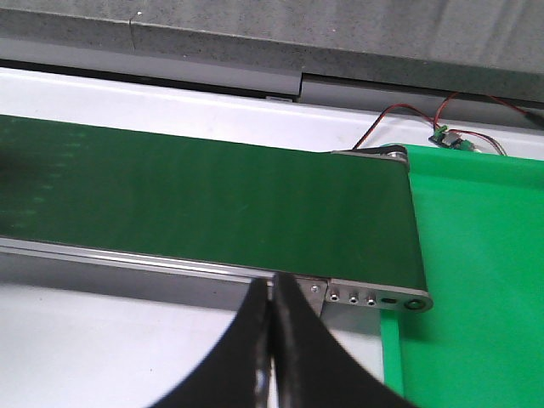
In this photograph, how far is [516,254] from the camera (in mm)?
433

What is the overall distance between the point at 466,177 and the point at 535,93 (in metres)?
0.15

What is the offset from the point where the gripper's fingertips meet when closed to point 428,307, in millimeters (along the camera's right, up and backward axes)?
(120, -55, -209)

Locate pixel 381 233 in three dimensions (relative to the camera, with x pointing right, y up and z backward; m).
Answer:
(0.095, -0.033, -0.357)

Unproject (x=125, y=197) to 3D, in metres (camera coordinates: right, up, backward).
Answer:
(-0.125, -0.003, -0.366)

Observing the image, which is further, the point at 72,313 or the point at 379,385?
the point at 72,313

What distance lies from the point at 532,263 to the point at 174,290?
35.3cm

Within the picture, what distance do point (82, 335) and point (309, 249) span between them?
0.20 metres

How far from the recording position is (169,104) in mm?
582

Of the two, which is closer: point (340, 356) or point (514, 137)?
point (340, 356)

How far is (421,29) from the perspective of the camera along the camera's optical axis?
1.891 ft

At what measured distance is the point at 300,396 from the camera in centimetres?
6.2

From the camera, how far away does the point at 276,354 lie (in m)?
0.09

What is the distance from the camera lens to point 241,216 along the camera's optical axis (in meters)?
0.36

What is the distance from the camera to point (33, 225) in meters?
0.34

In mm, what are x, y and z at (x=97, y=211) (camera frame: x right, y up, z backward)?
(-144, -14, -354)

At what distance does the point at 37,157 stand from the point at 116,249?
13.7cm

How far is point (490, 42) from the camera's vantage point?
0.56 meters

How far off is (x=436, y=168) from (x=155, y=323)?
357mm

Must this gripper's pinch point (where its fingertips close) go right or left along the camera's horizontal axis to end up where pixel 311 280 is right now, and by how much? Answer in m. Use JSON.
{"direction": "right", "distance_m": 0.030}

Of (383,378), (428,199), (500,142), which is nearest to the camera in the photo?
(383,378)

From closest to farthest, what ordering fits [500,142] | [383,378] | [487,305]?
1. [383,378]
2. [487,305]
3. [500,142]

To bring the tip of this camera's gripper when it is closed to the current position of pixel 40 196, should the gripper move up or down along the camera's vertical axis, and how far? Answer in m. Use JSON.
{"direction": "up", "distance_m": 0.030}

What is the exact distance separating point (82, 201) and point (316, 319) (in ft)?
1.05

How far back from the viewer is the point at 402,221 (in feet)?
1.20

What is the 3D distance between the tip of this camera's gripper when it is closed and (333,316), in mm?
279

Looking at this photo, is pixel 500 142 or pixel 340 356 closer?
pixel 340 356
